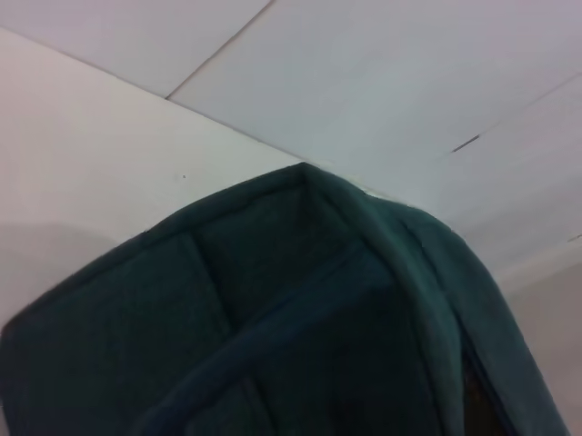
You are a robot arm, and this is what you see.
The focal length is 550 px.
distance from camera to the surface at (115, 116)	0.40 meters
nearest to cam (the surface at (569, 402)|the surface at (540, 87))	the surface at (540, 87)
closer one (the surface at (361, 78), the surface at (109, 196))	the surface at (109, 196)
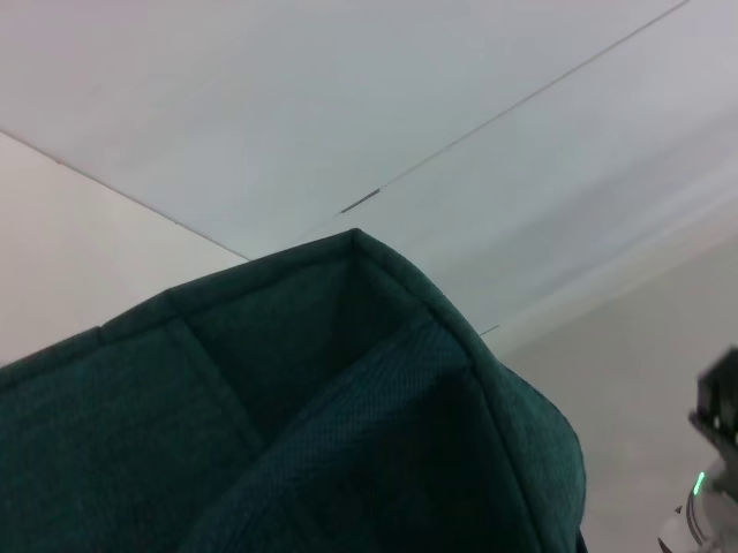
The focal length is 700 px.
distance from camera to the surface at (597, 479)	1.56 meters
nearest to cam (the surface at (687, 21)|the surface at (631, 256))	the surface at (687, 21)
closer one (the surface at (451, 63), the surface at (272, 247))	the surface at (451, 63)
